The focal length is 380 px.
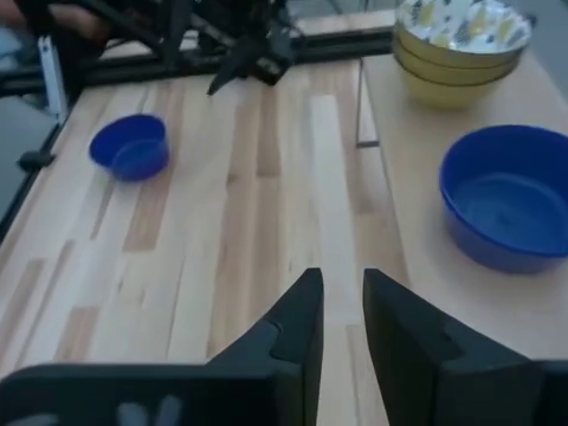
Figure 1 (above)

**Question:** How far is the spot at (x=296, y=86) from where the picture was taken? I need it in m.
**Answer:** 0.708

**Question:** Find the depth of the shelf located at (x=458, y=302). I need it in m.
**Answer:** 0.267

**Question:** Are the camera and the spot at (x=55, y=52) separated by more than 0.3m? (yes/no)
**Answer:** yes

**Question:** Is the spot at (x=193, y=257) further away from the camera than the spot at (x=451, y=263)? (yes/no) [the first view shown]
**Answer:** yes

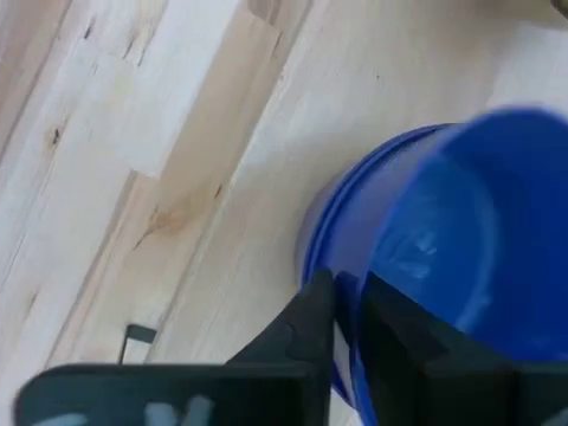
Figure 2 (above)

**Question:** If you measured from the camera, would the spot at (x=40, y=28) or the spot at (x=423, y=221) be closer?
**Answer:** spot at (x=423, y=221)

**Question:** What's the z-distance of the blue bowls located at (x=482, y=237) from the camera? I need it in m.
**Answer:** 0.157

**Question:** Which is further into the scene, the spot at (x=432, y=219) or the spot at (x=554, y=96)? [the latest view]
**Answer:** spot at (x=554, y=96)

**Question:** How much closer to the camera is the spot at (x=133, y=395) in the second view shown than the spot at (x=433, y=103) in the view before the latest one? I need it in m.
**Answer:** 0.331

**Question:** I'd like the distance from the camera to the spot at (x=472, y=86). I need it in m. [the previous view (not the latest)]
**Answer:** 0.329

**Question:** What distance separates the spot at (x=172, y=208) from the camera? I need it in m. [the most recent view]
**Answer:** 0.301

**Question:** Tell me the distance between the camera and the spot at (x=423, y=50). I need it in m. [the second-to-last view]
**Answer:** 0.326

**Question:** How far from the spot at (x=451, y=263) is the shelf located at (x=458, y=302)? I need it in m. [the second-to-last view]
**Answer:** 0.032

